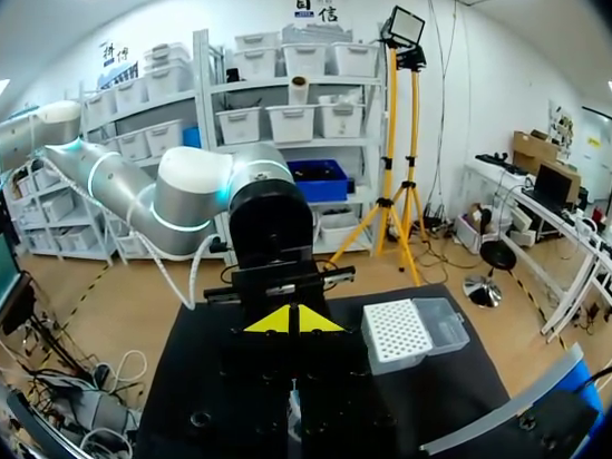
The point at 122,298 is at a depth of 5 ft.
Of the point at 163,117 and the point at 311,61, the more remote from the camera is the point at 163,117.
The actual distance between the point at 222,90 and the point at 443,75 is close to 6 ft.
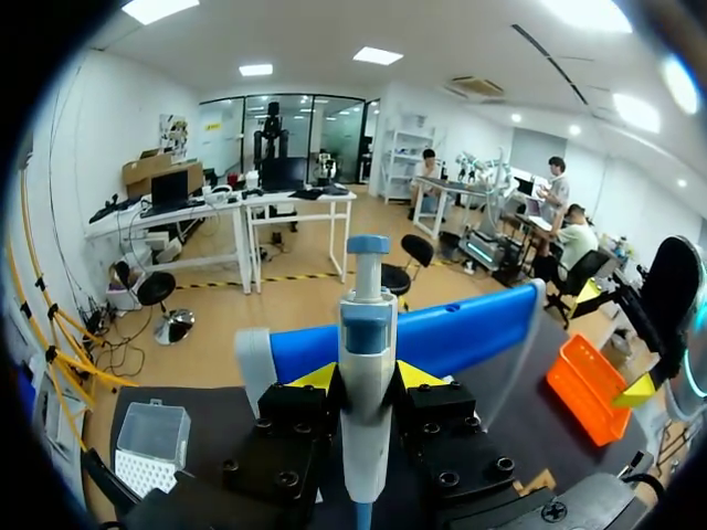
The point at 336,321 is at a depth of 5 ft.
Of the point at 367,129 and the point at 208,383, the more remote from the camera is the point at 367,129.
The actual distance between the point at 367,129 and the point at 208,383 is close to 19 ft.
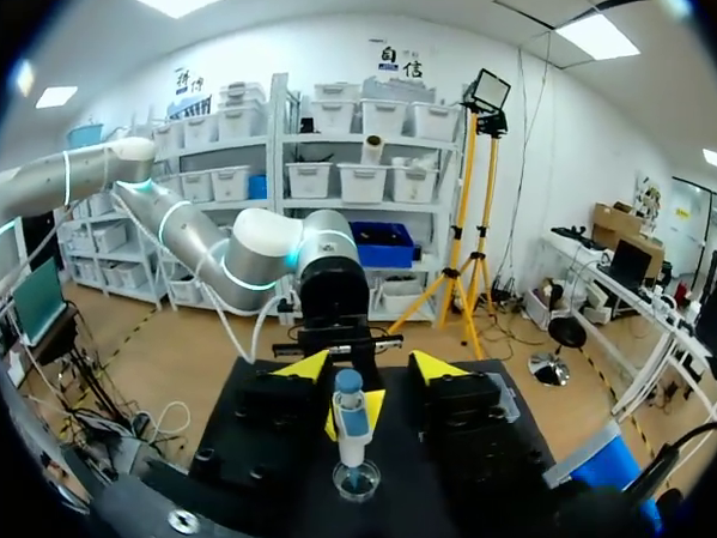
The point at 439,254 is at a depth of 6 ft.
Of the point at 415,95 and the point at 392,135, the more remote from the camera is the point at 415,95.
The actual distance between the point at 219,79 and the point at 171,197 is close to 7 ft.
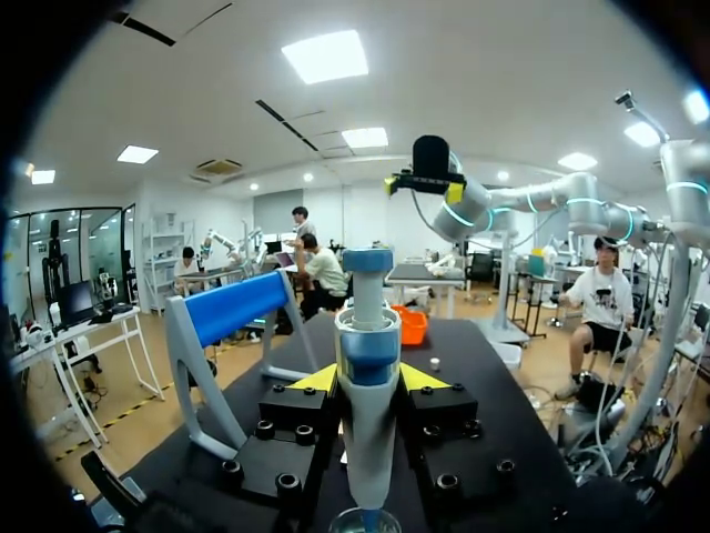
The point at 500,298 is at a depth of 8 ft.
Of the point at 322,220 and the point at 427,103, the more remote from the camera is the point at 322,220.
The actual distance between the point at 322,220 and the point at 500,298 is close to 15 ft.
